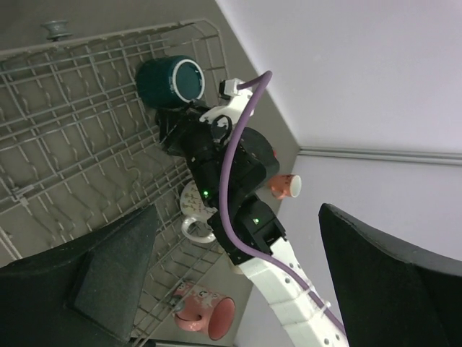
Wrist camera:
Question: Which way should the camera pan to push the rack at (72, 130) further from the centre of the view, left or right?
Answer: right

Question: Would nudging the teal mug at (170, 82) a little to the right in the camera's view make the gap between the teal mug at (170, 82) and the gripper larger or smaller?
Answer: smaller

Question: Swiping the teal mug at (170, 82) away from the gripper: right or left, from the camera's view?
Answer: left

